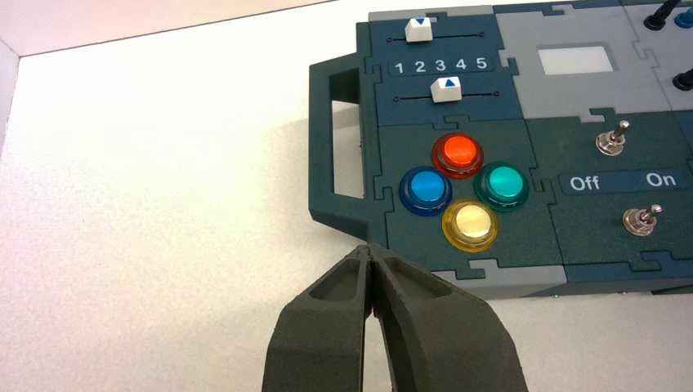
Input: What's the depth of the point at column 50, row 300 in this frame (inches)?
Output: Depth: 11.4 inches.
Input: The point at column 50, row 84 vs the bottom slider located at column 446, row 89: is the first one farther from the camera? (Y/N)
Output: Y.
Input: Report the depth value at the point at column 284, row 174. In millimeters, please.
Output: 326 millimeters or so.
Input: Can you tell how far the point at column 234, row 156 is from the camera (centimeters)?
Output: The depth is 33.6 centimeters.
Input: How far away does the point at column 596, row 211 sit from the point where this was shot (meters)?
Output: 0.212 meters or so.
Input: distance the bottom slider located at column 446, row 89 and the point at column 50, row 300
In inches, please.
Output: About 13.9 inches apart.
